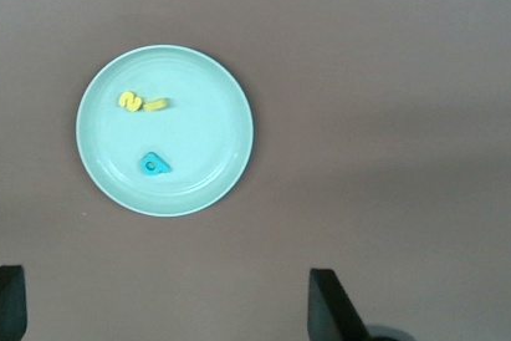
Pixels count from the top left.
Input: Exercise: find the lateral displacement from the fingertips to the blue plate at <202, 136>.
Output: 0.5 in right.
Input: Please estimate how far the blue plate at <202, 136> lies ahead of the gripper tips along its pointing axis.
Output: 15.7 in.
